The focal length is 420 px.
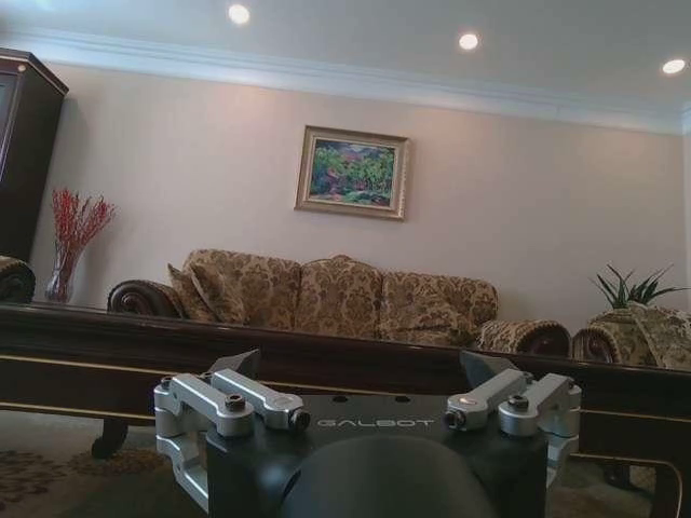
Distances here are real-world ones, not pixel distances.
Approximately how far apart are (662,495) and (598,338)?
108.7 cm

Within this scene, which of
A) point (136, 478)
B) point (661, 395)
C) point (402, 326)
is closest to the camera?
point (661, 395)

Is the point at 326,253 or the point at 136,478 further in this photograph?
the point at 326,253

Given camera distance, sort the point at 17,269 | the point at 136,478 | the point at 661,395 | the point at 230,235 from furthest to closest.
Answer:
the point at 230,235 → the point at 17,269 → the point at 136,478 → the point at 661,395

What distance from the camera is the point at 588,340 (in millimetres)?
1962

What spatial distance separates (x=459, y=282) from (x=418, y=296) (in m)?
0.342

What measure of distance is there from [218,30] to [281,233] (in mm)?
1525

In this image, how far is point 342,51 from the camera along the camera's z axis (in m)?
3.102

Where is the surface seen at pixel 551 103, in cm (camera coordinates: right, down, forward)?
(167.6, -127.3, 333.2)

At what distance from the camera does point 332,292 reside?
271.3 centimetres

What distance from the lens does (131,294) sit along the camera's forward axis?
80.18 inches

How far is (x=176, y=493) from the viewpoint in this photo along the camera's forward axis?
1234 millimetres

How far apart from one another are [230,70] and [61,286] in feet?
6.479

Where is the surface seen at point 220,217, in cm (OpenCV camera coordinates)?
(-86.8, -32.9, 306.1)

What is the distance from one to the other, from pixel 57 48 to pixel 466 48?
3.057 m

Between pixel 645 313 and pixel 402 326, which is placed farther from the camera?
pixel 402 326

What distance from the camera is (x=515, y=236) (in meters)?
3.155

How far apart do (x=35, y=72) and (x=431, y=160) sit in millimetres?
2804

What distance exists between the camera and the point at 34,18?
3048 mm

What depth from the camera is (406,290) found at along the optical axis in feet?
8.897

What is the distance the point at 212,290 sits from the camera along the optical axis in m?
2.189

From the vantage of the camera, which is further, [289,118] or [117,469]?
[289,118]

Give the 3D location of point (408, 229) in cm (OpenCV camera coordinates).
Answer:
(50.3, -24.7, 312.4)
